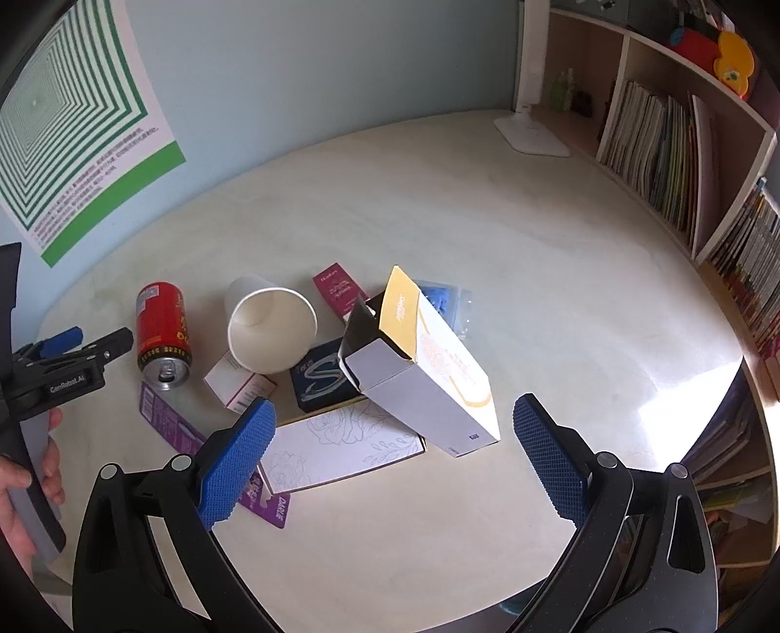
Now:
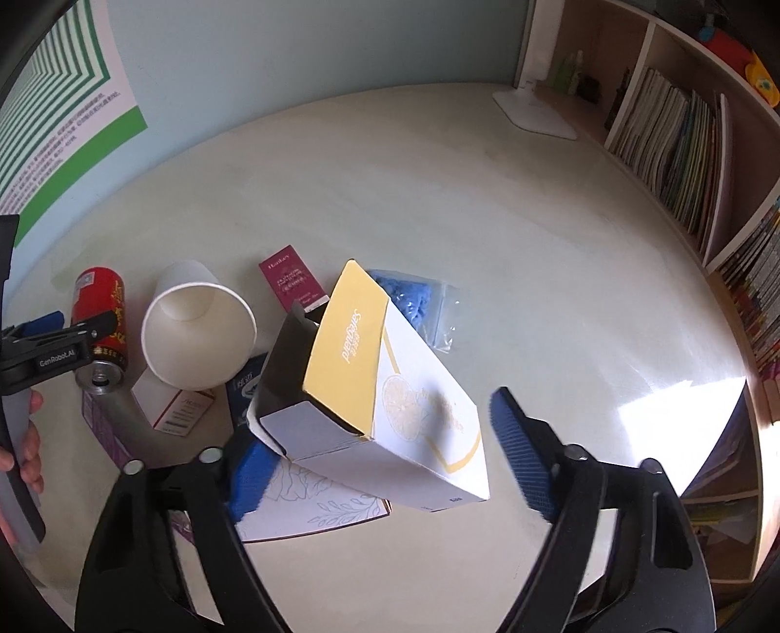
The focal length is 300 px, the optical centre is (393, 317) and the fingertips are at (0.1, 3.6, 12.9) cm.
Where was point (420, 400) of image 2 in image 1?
[443, 354]
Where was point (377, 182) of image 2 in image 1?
[398, 208]
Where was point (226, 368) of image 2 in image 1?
[292, 356]
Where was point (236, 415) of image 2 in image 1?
[299, 391]
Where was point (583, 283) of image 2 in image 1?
[576, 283]
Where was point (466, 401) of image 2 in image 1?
[477, 367]
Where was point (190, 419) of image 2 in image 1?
[256, 402]
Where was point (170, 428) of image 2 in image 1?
[238, 408]
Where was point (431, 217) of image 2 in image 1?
[445, 236]
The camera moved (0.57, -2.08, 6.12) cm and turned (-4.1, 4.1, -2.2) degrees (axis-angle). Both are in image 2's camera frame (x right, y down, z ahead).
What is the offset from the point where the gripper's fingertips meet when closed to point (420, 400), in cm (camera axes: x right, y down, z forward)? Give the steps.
In image 1: (443, 354)
Lens distortion: small
With the camera's turn undone = (443, 354) rotated by (4.1, -4.1, 2.2) degrees = (420, 334)
Parallax in y = 334 - 400 = -66 px
Pixels from centre = 334 - 317 = 17 px
Depth = (focal length * move down - pixels from centre * move ahead) / parallax = (300 * (-2.08) - 17 * 6.12) / (-66) = (-624 - 104.04) / (-66) = -728.04 / (-66) = 11.0 cm
Right of the camera ≈ 1.0 cm
Down from the camera ≈ 3.2 cm
Offset = (right, down, depth) - fingertips = (1.0, 3.2, 11.0) - (0.1, 3.6, 12.9) = (0.9, -0.4, -1.9) cm
Would closing now pinch that exact spot? yes
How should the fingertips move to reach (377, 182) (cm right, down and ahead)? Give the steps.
In image 1: (398, 208)
Lens distortion: small
With the camera's turn undone = (398, 208) rotated by (4.1, -4.1, 2.2) degrees = (381, 183)
Parallax in x = 381 - 377 = 4 px, too small to triangulate
Estimated depth ≈ 28.4 cm
Right of the camera ≈ -1.7 cm
Down from the camera ≈ -13.8 cm
Offset = (right, down, depth) - fingertips = (-1.7, -13.8, 28.4) - (0.1, 3.6, 12.9) = (-1.8, -17.4, 15.5) cm
Would closing now pinch that exact spot? no
